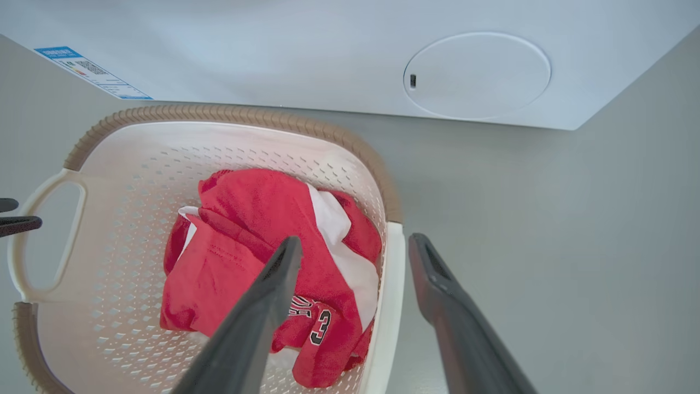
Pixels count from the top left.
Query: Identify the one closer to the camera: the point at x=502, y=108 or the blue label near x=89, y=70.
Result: The point at x=502, y=108
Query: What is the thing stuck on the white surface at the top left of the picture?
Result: It's a blue and white sticker with a printed code on it.
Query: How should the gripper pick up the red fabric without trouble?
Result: Pinch a loose fold of the cloth and lift it slowly so it doesn't snag on the basket.
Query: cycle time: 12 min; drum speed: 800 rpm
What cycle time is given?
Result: The cycle time given is 12 min.
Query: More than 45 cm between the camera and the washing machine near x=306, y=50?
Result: No
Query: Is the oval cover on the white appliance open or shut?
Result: It's shut.
